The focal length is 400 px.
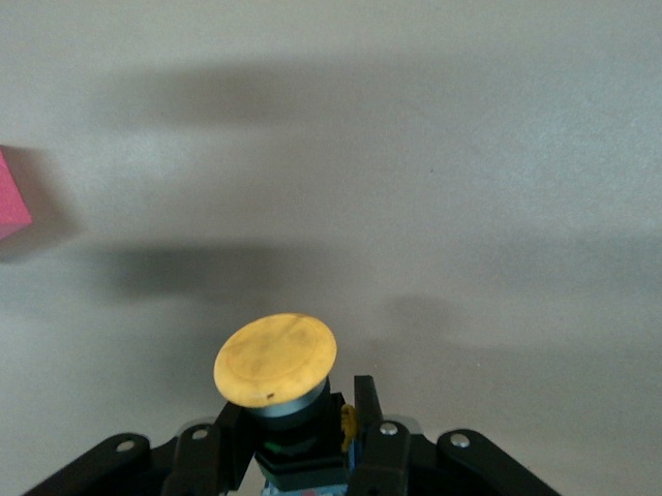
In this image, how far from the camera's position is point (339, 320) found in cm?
24.1

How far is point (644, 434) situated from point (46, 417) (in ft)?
1.269

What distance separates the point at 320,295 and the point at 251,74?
0.136 metres

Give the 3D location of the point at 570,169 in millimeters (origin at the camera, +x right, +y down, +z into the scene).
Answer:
(127, -43, 212)

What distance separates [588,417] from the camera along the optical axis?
0.735 ft

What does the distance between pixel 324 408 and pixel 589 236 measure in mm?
174

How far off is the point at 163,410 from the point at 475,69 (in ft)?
0.940

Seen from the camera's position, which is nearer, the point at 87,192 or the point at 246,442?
the point at 246,442

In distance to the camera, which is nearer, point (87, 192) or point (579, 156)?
point (579, 156)

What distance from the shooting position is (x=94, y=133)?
0.835 feet

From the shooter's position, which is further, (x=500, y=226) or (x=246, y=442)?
(x=500, y=226)

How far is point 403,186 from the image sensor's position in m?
0.227

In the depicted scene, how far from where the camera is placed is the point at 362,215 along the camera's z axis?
0.232 m

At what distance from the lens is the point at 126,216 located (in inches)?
10.13

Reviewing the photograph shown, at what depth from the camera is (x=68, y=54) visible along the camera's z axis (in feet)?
0.824

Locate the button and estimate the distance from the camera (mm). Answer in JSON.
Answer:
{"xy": [276, 368], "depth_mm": 121}

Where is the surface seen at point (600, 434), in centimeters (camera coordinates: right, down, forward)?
(15.1, 10.5, 22.4)

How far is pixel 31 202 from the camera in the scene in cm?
26.8
